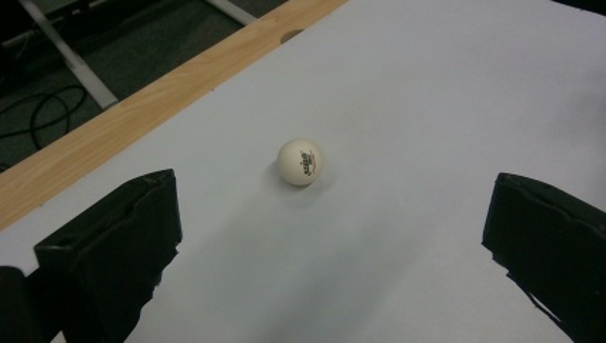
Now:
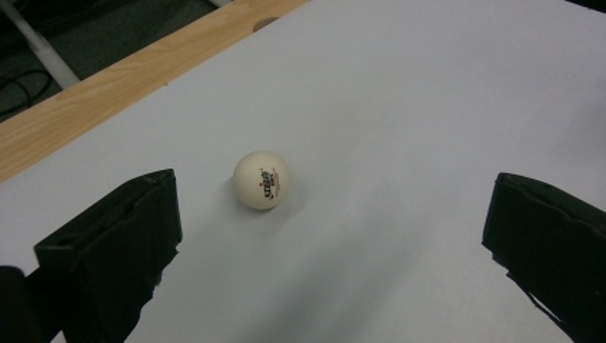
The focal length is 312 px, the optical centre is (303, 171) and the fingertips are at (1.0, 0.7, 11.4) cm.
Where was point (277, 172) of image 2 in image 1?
[314, 153]
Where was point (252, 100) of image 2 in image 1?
[285, 100]
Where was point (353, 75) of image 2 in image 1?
[370, 77]
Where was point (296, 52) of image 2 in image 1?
[320, 59]
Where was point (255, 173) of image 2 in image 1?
[295, 155]
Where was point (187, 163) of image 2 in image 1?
[237, 152]
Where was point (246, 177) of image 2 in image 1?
[288, 159]
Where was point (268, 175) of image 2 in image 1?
[307, 156]
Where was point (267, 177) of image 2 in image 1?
[306, 158]
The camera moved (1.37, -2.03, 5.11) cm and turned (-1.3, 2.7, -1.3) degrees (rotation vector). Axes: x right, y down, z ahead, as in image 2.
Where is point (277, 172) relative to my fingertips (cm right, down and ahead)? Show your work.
Same point in image 1: (314, 153)
Lens distortion: small
Corrected for the turn = (314, 153) rotated by (1.3, -2.7, 1.3) degrees = (300, 146)
Disparity in y = 146 - 172 = -26 px
Pixels from centre = 146 - 171 = -25 px
Depth = (focal length × move down - pixels from centre × move ahead) / disparity = (312 × (-2.03) - (-25) × 5.11) / (-26) = (-633.36 - (-127.75)) / (-26) = -505.61 / (-26) = 19.4 cm
Right of the camera = (x - centre x) × depth / focal length = (277 - 303) × 19.4 / 312 = -1.6 cm
Down from the camera = (y - centre y) × depth / focal length = (172 - 171) × 19.4 / 312 = 0.1 cm
From the fingertips = (right, down, depth) - fingertips = (-1.6, 0.1, 19.4) - (1.0, 0.7, 11.4) = (-2.6, -0.6, 8.0) cm
Would closing now pinch that exact spot? no
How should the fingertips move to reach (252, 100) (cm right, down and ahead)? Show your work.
Same point in image 1: (285, 100)
Lens distortion: small
Corrected for the turn = (285, 100) rotated by (1.3, -2.7, 1.3) degrees = (272, 92)
Disparity in x = 272 - 252 = 20 px
Pixels from centre = 272 - 303 = -31 px
Depth = (focal length × move right - pixels from centre × move ahead) / disparity = (312 × 1.37 - (-31) × 5.11) / 20 = (427.44 - (-158.41)) / 20 = 585.85 / 20 = 29.3 cm
Right of the camera = (x - centre x) × depth / focal length = (252 - 303) × 29.3 / 312 = -4.8 cm
Down from the camera = (y - centre y) × depth / focal length = (100 - 171) × 29.3 / 312 = -6.7 cm
From the fingertips = (right, down, depth) - fingertips = (-4.8, -6.7, 29.3) - (1.0, 0.7, 11.4) = (-5.8, -7.4, 17.9) cm
Would closing now pinch that exact spot? no
